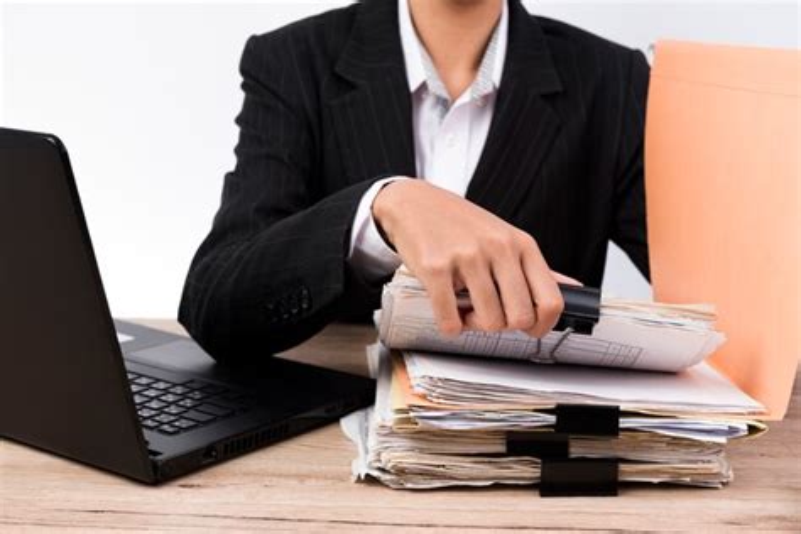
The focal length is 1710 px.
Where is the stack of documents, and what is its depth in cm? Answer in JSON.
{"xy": [528, 399], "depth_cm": 117.8}
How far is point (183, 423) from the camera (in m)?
1.241
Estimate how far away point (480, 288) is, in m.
1.175
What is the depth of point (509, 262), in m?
1.177
